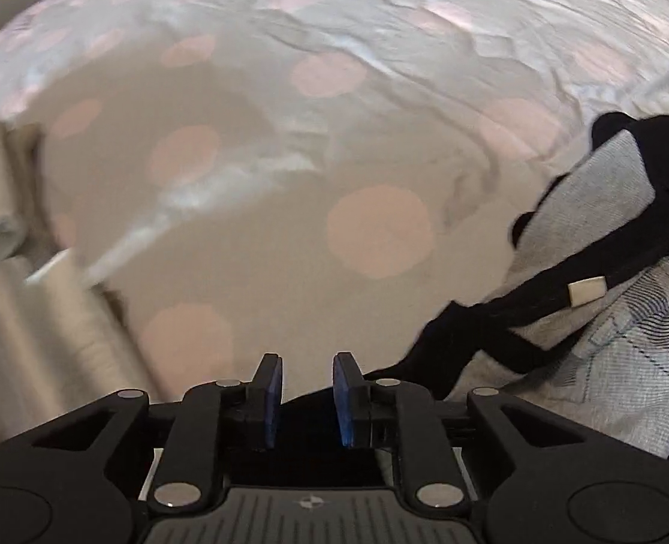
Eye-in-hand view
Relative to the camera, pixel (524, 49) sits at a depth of 15 inches.
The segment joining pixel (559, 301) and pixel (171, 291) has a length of 10 inches.
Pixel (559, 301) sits 8 inches from the camera.
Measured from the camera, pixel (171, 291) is 12 inches away.
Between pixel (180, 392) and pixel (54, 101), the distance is 18 inches.
